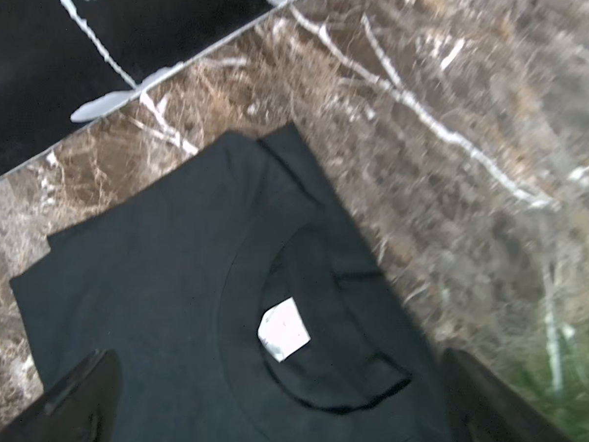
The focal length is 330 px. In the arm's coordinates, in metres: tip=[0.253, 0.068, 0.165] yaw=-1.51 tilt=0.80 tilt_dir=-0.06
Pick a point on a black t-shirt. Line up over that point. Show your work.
Black t-shirt: pixel (159, 281)
Spot straight below the gripper: (255, 325)
Gap right in the picture ≈ -0.065 m
Gap up in the picture ≈ 0.027 m
Picture right, in the arm's axes = (cos(yaw), sin(yaw)) = (cos(-1.51), sin(-1.51)) = (0.061, -0.998)
Picture up, in the arm's axes = (-sin(yaw), cos(yaw)) = (0.998, 0.061)
Move = gap right · picture right + gap up · picture up = -0.065 · (0.061, -0.998) + 0.027 · (0.998, 0.061) = (0.023, 0.067) m
New position = tip + move = (0.253, 0.068) + (0.023, 0.067) = (0.276, 0.135) m
Length of the move = √(0.023² + 0.067²) = 0.071 m
Lined up before the move (within 0.02 m)? 0.071 ≥ 0.02, so no
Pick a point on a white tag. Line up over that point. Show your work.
White tag: pixel (281, 333)
Spot straight below the gripper: (255, 325)
Gap right in the picture ≈ 0.018 m
Gap up in the picture ≈ -0.004 m
Picture right, in the arm's axes = (cos(yaw), sin(yaw)) = (cos(-1.51), sin(-1.51)) = (0.061, -0.998)
Picture up, in the arm's axes = (-sin(yaw), cos(yaw)) = (0.998, 0.061)
Move = gap right · picture right + gap up · picture up = 0.018 · (0.061, -0.998) + (-0.004) · (0.998, 0.061) = (-0.003, -0.018) m
New position = tip + move = (0.253, 0.068) + (-0.003, -0.018) = (0.250, 0.050) m
Length of the move = √((-0.003)² + (-0.018)²) = 0.018 m
Lined up before the move (within 0.02 m)? 0.018 < 0.02, so yes
